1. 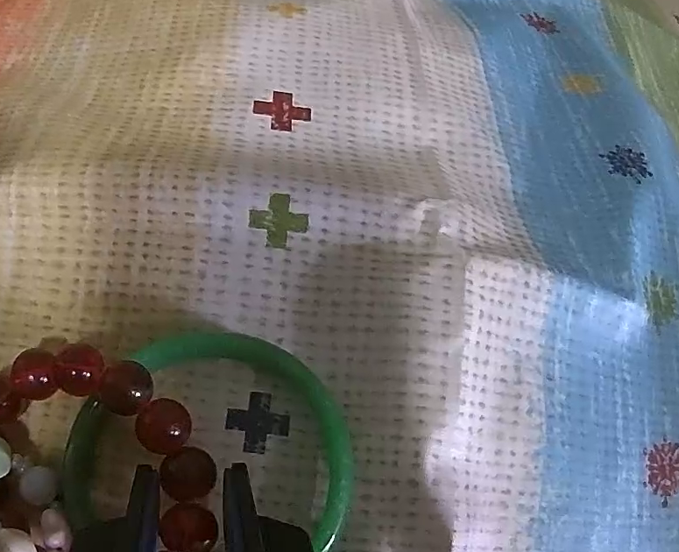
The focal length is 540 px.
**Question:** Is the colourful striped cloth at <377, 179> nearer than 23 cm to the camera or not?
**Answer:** yes

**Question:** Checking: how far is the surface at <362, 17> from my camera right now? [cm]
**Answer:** roughly 22.2 cm

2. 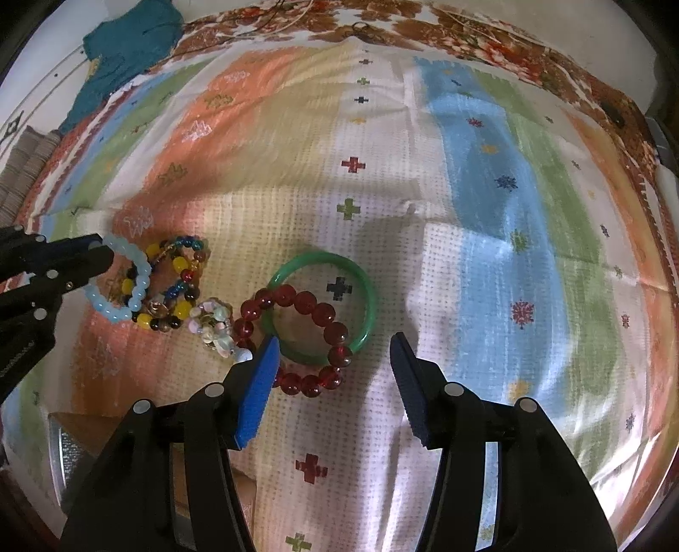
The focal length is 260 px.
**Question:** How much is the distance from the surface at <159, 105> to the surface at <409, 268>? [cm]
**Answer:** roughly 44.8 cm

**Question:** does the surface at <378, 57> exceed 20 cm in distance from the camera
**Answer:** yes

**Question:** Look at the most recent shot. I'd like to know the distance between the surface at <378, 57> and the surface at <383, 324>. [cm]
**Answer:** roughly 40.0 cm

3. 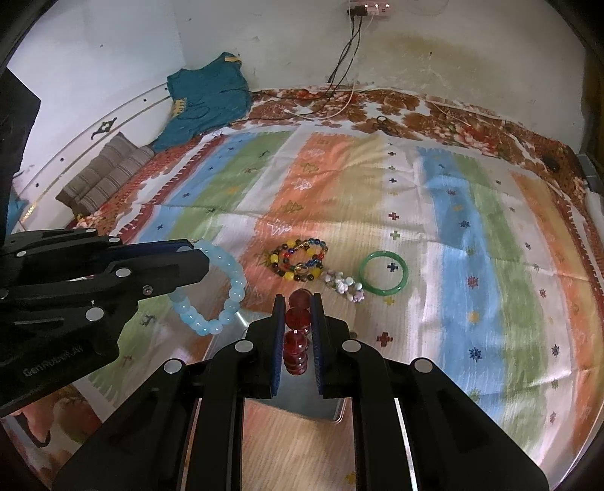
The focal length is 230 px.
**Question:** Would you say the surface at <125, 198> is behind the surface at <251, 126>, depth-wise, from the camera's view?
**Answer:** no

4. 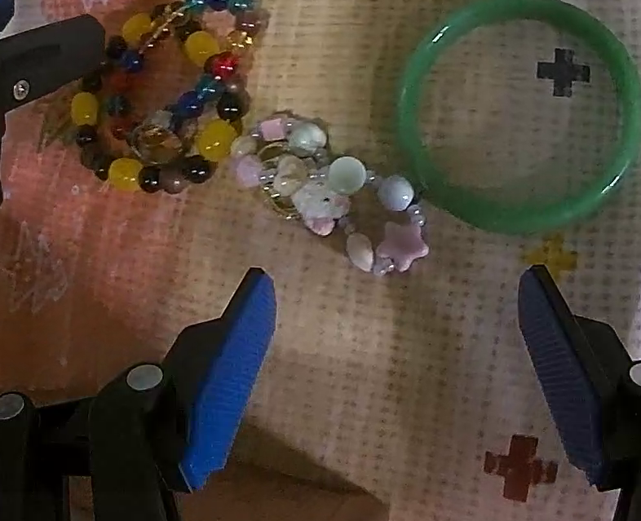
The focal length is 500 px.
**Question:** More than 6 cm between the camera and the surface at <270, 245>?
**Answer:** yes

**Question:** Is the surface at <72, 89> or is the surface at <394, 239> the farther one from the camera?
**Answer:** the surface at <72, 89>

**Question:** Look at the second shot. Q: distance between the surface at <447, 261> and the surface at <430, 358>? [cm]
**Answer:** roughly 6.6 cm

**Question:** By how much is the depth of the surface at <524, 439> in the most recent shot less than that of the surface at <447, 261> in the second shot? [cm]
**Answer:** 4.6 cm

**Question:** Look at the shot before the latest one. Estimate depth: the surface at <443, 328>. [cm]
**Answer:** roughly 25.2 cm

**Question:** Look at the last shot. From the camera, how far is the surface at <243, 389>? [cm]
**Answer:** roughly 10.0 cm

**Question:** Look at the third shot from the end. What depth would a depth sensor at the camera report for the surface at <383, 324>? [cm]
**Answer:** roughly 15.6 cm

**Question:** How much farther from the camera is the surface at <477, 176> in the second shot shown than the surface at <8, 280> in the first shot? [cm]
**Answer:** 6.3 cm

